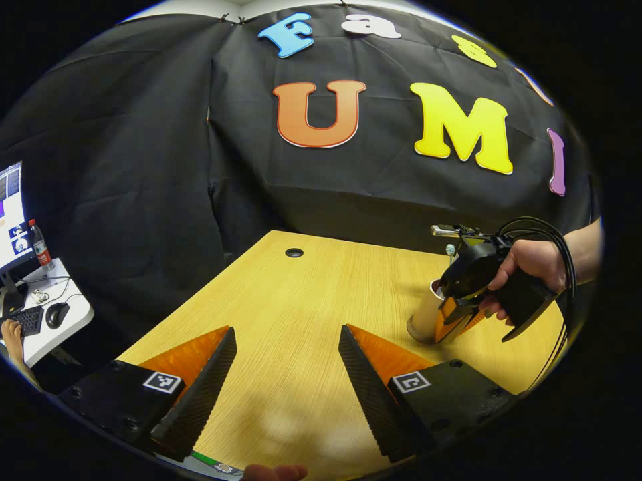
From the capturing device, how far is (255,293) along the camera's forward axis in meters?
0.399

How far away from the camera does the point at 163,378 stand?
53mm

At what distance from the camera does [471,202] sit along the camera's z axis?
526mm

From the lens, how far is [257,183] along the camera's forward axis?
0.664 meters

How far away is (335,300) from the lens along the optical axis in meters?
0.404

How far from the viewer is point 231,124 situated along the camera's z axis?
0.566 meters

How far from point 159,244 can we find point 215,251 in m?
0.248

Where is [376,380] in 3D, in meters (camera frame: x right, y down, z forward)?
(0.029, 0.074, 0.078)

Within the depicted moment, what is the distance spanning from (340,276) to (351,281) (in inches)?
1.16

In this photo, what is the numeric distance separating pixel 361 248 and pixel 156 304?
2.377 feet

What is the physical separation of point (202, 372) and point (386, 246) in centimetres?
64.0

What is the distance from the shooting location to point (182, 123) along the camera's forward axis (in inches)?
18.38

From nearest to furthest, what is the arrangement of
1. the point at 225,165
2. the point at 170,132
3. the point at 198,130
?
the point at 170,132 < the point at 198,130 < the point at 225,165

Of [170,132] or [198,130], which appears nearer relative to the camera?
[170,132]

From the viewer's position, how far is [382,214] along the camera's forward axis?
616 mm

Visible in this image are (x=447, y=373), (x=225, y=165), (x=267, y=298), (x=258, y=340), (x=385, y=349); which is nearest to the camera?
(x=447, y=373)

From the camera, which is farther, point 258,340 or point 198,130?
point 198,130

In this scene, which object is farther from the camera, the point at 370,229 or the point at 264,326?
the point at 370,229

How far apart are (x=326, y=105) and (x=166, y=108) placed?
492mm

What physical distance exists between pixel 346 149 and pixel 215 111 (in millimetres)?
468

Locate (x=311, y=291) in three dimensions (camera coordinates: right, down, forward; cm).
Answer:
(-1.7, 11.8, 42.3)

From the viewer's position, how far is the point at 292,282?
1.474 feet

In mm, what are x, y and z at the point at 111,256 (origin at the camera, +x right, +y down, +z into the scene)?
(-589, 45, 387)
